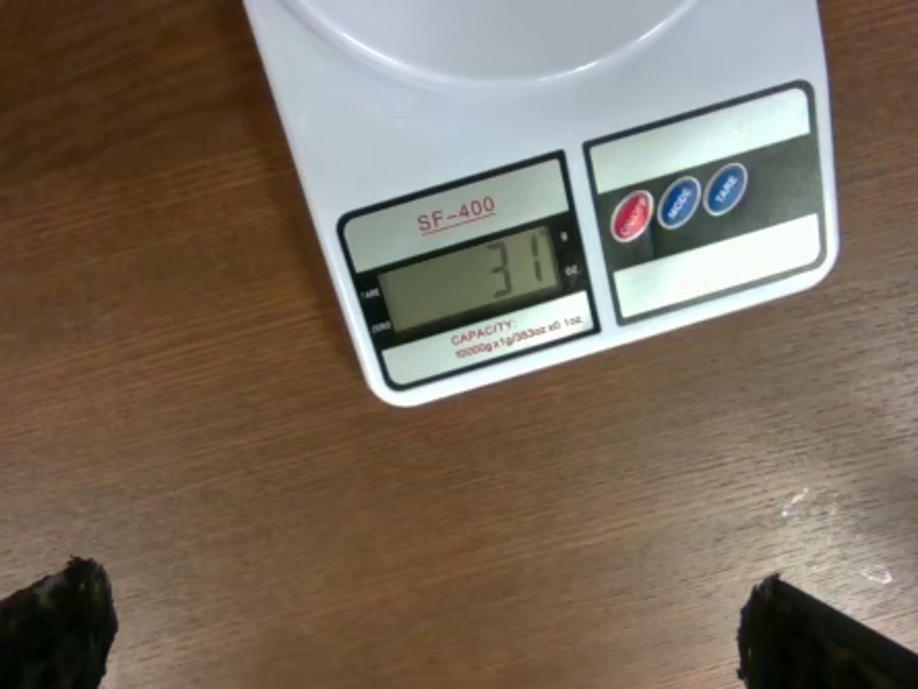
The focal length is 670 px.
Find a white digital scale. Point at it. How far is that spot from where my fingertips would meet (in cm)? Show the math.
Where the fingertips would meet: at (433, 612), depth ~ 9.5 cm
White digital scale: at (565, 152), depth ~ 19.0 cm
Ahead = object depth - fingertip depth = 19.0 - 9.5 = 9.5 cm
Right of the fingertips ~ 3.7 cm
Down from the fingertips ~ -9.7 cm
Total distance = sqrt(ahead**2 + right**2 + down**2) = sqrt(9.5**2 + 3.7**2 + (-9.7)**2) = 14.1 cm
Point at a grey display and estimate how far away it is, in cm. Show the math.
Pixel: (486, 276)
Opposite edges: (388, 304), (553, 257)
Apparent size = sqrt((553 - 388)**2 + (304 - 257)**2) = 172 px
True size ~ 5.1 cm
Depth = focal length * true size / apparent size = 670 * 5.1 / 172 = 19.9 cm
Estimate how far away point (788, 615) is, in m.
0.09
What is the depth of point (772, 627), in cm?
9.0
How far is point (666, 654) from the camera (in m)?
0.25
